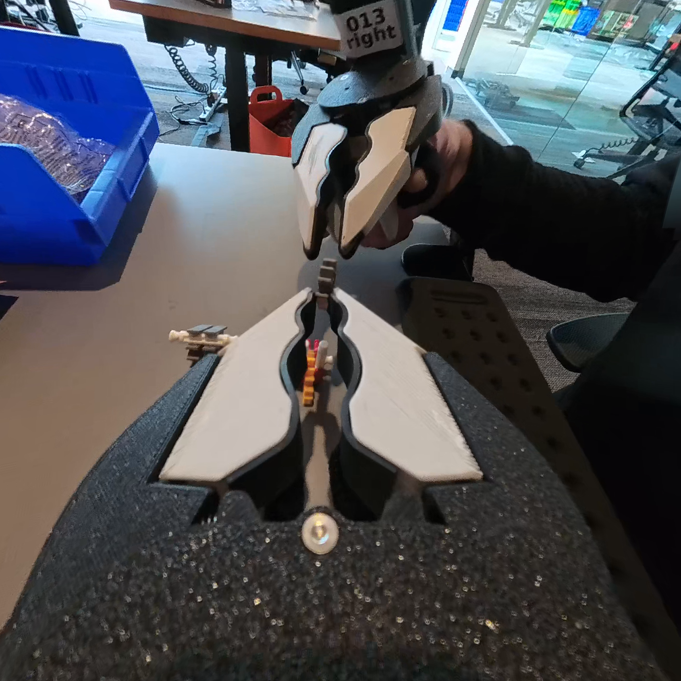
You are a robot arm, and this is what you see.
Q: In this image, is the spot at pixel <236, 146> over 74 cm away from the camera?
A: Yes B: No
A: A
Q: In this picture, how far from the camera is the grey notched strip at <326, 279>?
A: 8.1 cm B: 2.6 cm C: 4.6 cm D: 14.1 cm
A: D
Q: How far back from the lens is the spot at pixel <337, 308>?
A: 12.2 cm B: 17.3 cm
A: A
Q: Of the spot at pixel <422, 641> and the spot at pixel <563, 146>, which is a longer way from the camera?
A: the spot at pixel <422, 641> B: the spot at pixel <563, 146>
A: B
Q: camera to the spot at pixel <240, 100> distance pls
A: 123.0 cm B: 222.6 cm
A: A
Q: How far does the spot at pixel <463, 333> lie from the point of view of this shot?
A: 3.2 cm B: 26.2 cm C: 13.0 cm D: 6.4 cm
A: B
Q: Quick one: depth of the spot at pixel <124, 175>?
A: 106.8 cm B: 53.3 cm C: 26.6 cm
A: C
